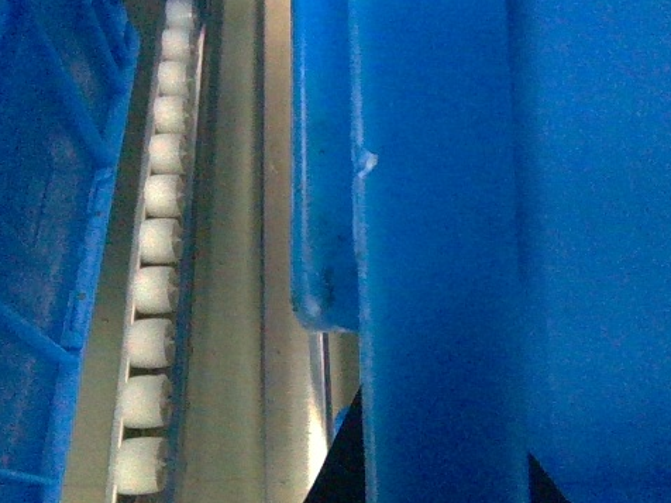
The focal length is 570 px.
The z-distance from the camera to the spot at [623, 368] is 20.9 cm.
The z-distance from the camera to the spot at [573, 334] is 21.2 cm.
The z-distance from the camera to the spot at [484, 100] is 6.1 cm.
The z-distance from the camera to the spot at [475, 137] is 6.0 cm.
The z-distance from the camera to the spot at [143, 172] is 40.6 cm.
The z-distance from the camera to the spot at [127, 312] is 36.0 cm.
